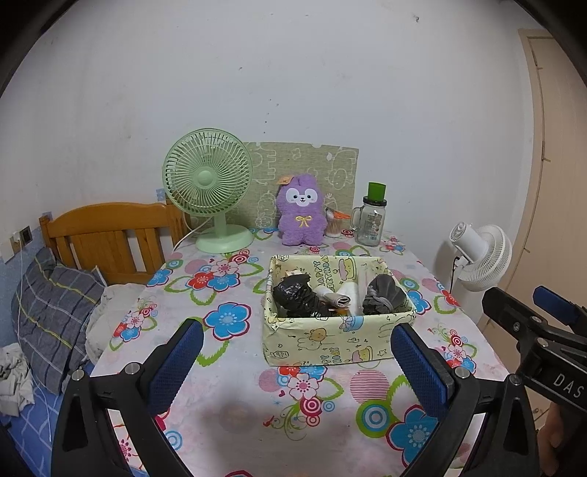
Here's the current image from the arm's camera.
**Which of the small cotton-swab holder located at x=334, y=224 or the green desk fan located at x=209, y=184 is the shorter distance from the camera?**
green desk fan

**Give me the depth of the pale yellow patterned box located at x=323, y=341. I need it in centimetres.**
26.0

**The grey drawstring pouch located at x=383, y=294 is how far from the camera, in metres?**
0.275

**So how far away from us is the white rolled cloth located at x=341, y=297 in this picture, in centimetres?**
30.5

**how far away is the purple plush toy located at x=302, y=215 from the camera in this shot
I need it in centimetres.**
62.1

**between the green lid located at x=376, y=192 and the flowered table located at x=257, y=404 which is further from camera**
green lid

